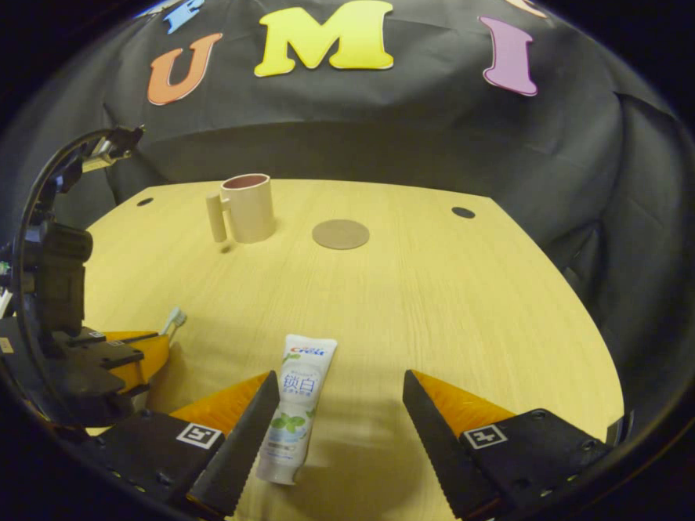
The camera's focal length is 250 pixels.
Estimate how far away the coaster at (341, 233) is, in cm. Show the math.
Actual size ≈ 8.9 cm
Opposite edges: (312, 235), (369, 235)
Size in pixels = 369 − 312 = 57 px
Distance from the camera = focal length × actual size / size in pixels = 250 × 8.9 / 57 = 39.0 cm
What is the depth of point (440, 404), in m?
0.100
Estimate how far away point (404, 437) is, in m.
0.152
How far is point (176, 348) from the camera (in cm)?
20.6
